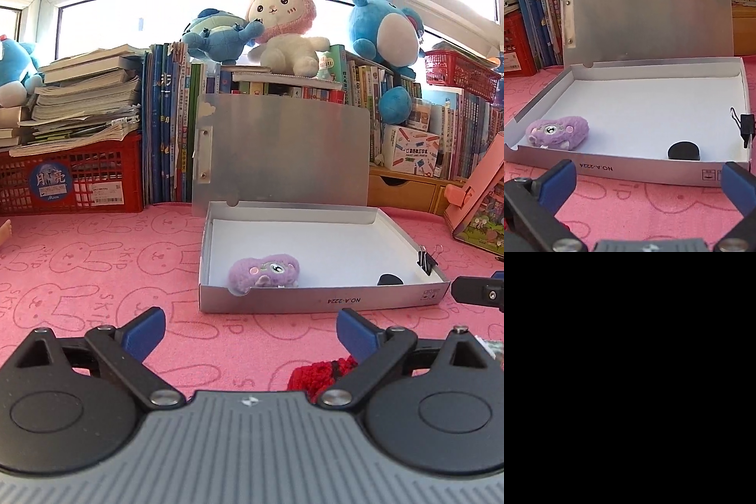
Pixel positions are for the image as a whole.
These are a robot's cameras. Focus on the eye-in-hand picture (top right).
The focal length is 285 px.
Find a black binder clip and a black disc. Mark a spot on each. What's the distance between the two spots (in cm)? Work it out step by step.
Black binder clip: pixel (748, 123), depth ≈ 28.0 cm
Black disc: pixel (684, 151), depth ≈ 29.3 cm
Gap across the image ≈ 7.2 cm
Depth gap = 29.3 - 28.0 = 1.3 cm
Distance = √(gap across the image² + depth gap²) = √(7.2² + 1.3²) = 7.3 cm
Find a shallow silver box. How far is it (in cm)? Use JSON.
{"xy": [640, 170], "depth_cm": 26.8}
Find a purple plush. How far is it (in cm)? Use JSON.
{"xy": [557, 134], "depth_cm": 31.0}
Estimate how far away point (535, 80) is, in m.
0.554
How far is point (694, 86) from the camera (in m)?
0.423
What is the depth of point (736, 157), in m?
0.281
